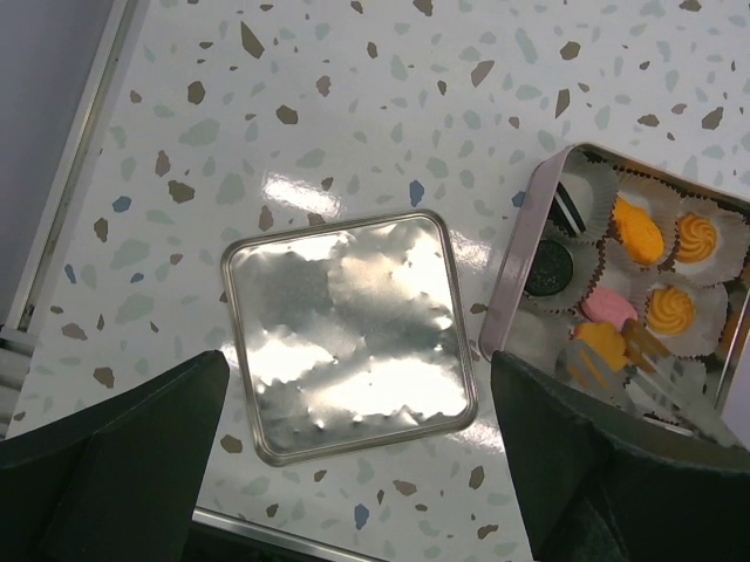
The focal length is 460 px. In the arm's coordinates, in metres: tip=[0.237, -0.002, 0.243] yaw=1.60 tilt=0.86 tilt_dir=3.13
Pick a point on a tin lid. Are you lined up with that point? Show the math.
Tin lid: pixel (353, 348)
Where the gripper would land, going straight down: (357, 318)
Offset right in the image ≈ -0.003 m
Offset up in the image ≈ -0.024 m
Image right, in the arm's axes = (cos(yaw), sin(yaw)) = (cos(1.60), sin(1.60)) = (-0.029, 1.000)
Image up, in the arm's axes = (-sin(yaw), cos(yaw)) = (-1.000, -0.029)
Move = offset right · image right + offset up · image up = -0.003 · (-0.029, 1.000) + (-0.024) · (-1.000, -0.029) = (0.024, -0.002) m
Target = tip + move = (0.237, -0.002) + (0.024, -0.002) = (0.261, -0.004) m
Distance to move = √(0.024² + (-0.002)²) = 0.024 m
Lined up (within 0.02 m)? 0.024 ≥ 0.02, so no
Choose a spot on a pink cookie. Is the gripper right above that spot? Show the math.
Pink cookie: pixel (605, 305)
Where the gripper would land, going straight down: (357, 318)
Offset right in the image ≈ 0.195 m
Offset up in the image ≈ 0.012 m
Image right, in the arm's axes = (cos(yaw), sin(yaw)) = (cos(1.60), sin(1.60)) = (-0.029, 1.000)
Image up, in the arm's axes = (-sin(yaw), cos(yaw)) = (-1.000, -0.029)
Move = offset right · image right + offset up · image up = 0.195 · (-0.029, 1.000) + 0.012 · (-1.000, -0.029) = (-0.018, 0.195) m
Target = tip + move = (0.237, -0.002) + (-0.018, 0.195) = (0.219, 0.193) m
Distance to move = √((-0.018)² + 0.195²) = 0.196 m
Lined up (within 0.02 m)? 0.196 ≥ 0.02, so no
